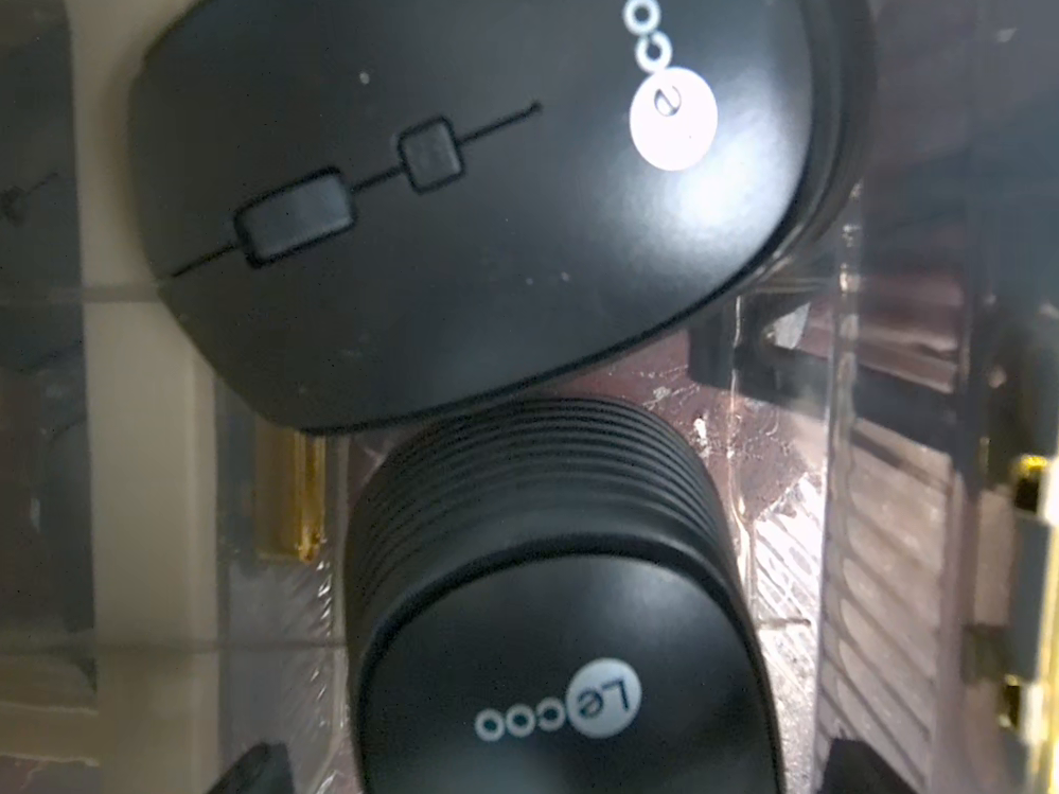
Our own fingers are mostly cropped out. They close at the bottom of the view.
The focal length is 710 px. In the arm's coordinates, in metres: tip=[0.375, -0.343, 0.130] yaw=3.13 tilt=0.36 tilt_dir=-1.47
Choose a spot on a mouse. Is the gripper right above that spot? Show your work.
Mouse: pixel (561, 705)
Going straight down, the gripper lands at: (555, 771)
Error right in the picture ≈ 0.000 m
Error up in the picture ≈ 0.009 m
Picture right, in the arm's axes = (cos(yaw), sin(yaw)) = (cos(3.13), sin(3.13)) = (-1.000, 0.012)
Picture up, in the arm's axes = (-sin(yaw), cos(yaw)) = (-0.012, -1.000)
Move = error right · picture right + error up · picture up = 0.000 · (-1.000, 0.012) + 0.009 · (-0.012, -1.000) = (0.000, -0.009) m
New position = tip + move = (0.375, -0.343) + (0.000, -0.009) = (0.375, -0.352) m
Length of the move = √(0.000² + (-0.009)²) = 0.009 m
Lined up (within 0.02 m)? 0.009 < 0.02, so yes
